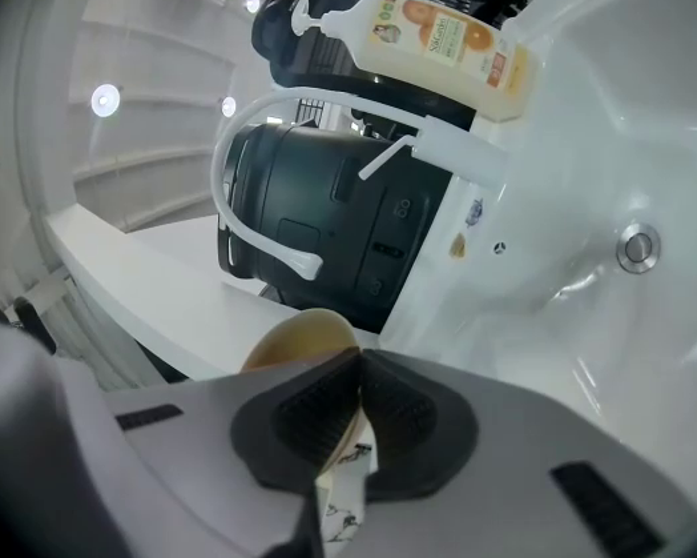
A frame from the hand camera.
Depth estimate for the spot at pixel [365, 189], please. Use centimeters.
46.6 cm
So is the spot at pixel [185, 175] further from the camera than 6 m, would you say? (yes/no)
No
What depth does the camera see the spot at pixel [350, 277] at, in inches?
22.5 in
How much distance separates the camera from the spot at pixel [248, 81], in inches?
135.2 in
